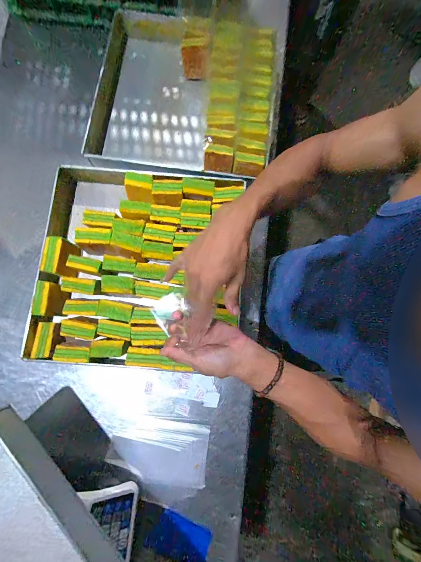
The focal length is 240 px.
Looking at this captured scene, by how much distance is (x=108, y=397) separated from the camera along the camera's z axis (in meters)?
0.539

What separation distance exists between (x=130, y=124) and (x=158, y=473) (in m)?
0.834

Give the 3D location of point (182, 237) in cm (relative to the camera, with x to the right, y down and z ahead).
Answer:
(-6.3, -9.6, 54.0)

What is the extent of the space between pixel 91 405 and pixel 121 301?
236 millimetres

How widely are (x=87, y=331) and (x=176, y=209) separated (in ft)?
1.062

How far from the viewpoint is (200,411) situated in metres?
0.539

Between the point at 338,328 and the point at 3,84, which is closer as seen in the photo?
the point at 338,328

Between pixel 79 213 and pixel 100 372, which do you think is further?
pixel 79 213

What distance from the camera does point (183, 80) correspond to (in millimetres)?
666

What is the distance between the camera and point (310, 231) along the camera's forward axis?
0.369 m

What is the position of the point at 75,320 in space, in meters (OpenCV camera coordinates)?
(-0.282, 0.083, 0.506)

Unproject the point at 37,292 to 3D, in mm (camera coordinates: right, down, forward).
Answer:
(-364, 24, 510)

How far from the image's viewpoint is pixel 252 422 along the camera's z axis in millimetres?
530

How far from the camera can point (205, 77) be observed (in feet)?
2.159

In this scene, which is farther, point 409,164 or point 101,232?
point 101,232

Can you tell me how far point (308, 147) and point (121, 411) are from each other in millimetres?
614

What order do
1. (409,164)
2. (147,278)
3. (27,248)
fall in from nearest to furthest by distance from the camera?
(409,164) → (147,278) → (27,248)

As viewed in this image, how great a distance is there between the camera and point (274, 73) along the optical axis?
0.575 meters

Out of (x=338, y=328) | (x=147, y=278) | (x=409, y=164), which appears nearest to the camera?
(x=409, y=164)

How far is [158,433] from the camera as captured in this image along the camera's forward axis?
0.526m

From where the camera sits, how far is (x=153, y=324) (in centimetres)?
50.7

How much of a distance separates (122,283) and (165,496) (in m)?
0.446

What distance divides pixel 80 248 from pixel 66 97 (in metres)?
0.412
